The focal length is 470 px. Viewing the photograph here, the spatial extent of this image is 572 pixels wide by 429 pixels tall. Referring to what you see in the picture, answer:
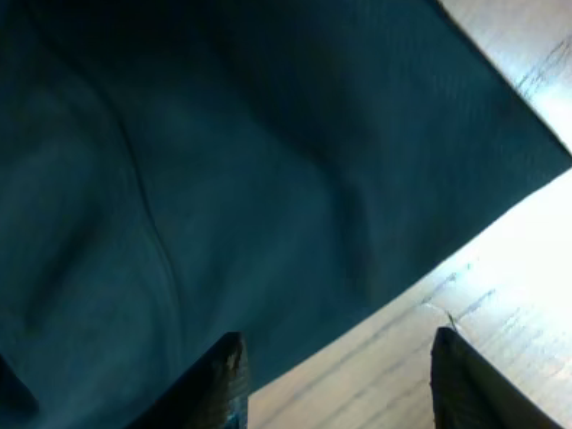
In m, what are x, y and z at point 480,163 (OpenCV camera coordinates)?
(0.055, -0.015, 0.128)

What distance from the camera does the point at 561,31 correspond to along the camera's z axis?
0.10 metres

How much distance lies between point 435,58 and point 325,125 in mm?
33

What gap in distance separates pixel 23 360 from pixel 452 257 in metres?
0.15

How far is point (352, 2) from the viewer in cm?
10.5

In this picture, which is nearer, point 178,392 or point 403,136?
point 178,392

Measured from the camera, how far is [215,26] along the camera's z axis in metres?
0.11

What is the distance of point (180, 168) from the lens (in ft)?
0.45

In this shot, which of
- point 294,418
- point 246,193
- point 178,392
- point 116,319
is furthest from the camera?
point 294,418

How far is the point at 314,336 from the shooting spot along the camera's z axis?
171mm

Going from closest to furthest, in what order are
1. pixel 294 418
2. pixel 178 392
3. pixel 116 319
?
pixel 178 392 → pixel 116 319 → pixel 294 418

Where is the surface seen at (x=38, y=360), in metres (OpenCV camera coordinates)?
(-0.087, 0.052, 0.179)

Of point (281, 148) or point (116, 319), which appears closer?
point (281, 148)

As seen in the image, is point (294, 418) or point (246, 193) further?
point (294, 418)

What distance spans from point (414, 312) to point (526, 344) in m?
0.05

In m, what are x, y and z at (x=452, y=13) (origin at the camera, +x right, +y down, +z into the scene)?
(0.039, -0.047, 0.105)

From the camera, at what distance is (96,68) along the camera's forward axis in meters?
0.12

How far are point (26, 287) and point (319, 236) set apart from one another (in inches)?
3.76

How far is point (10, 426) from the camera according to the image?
200 mm

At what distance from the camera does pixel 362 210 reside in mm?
139

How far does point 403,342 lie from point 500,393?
109 millimetres

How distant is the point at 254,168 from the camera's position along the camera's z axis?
13.6cm

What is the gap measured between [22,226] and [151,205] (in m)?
0.04
